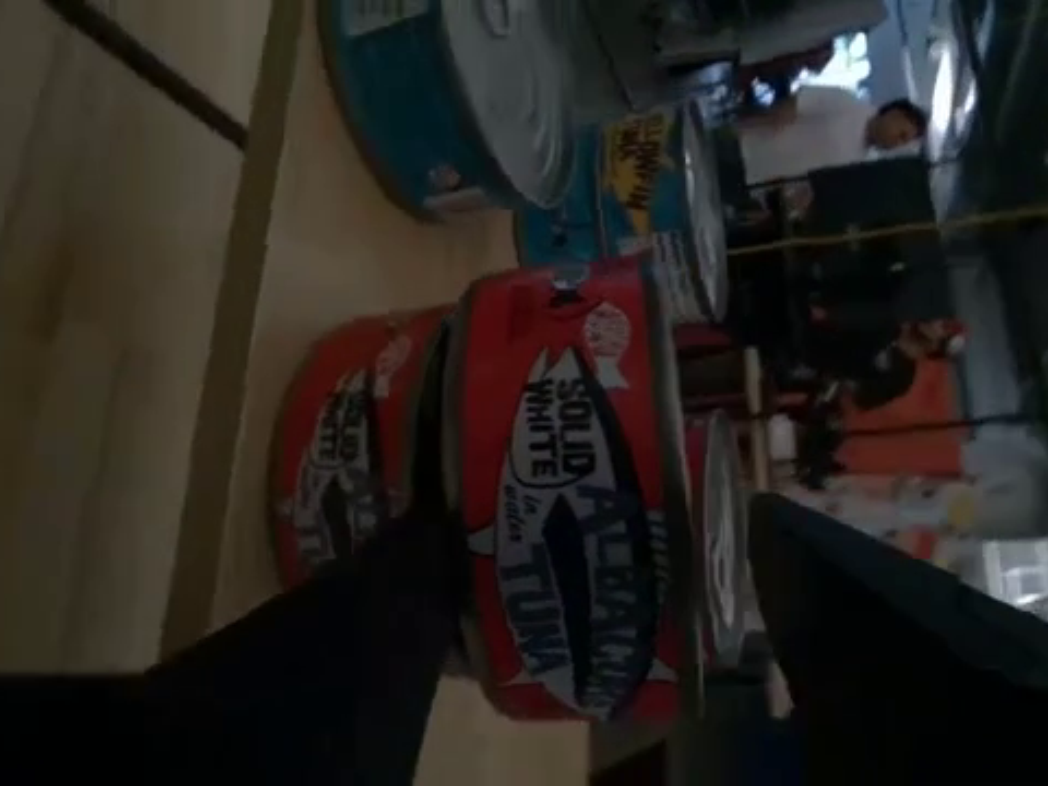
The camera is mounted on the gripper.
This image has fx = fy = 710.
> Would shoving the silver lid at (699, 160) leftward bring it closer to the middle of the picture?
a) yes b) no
a)
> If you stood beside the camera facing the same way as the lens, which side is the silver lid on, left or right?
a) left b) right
b)
